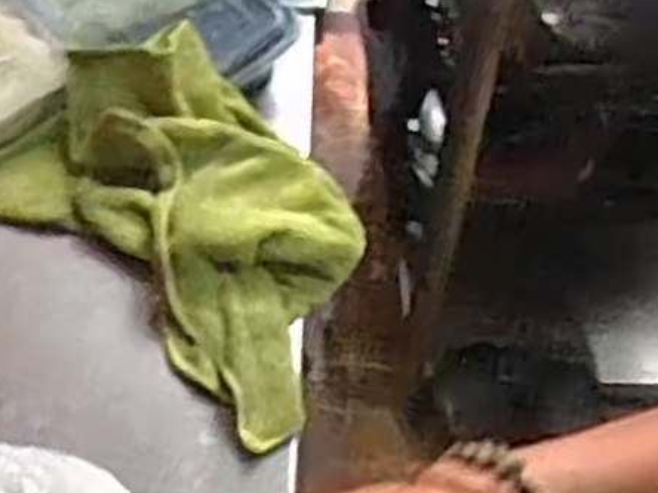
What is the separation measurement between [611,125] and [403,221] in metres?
0.29

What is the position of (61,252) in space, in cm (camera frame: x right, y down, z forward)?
(-16.3, 0.4, 63.6)

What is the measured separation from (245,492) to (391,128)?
3.216 feet

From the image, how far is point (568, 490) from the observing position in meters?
0.39

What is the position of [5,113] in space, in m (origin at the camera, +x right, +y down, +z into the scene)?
(-0.206, -0.085, 0.656)

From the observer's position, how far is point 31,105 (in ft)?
2.17

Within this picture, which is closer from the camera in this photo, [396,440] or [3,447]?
[3,447]

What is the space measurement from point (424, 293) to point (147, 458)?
1.01 m

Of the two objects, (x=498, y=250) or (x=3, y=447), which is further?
(x=498, y=250)

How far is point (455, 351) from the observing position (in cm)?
142.7

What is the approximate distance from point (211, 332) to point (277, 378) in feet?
0.15

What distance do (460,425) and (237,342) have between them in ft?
2.91

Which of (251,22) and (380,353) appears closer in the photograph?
(251,22)

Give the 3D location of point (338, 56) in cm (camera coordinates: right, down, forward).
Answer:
(1.3, -31.7, 179.4)

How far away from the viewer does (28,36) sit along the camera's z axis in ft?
2.23

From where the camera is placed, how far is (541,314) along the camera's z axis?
1604 mm

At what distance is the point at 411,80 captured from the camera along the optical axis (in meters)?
1.52

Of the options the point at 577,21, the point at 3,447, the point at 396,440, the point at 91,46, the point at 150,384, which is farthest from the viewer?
the point at 396,440

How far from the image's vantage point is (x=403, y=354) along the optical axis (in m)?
1.57

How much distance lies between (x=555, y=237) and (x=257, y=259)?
1.01 meters

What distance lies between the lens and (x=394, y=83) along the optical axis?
1541mm

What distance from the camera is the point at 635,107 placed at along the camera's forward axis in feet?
4.65

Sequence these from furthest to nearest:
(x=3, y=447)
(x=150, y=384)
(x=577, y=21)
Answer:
(x=577, y=21) > (x=150, y=384) > (x=3, y=447)
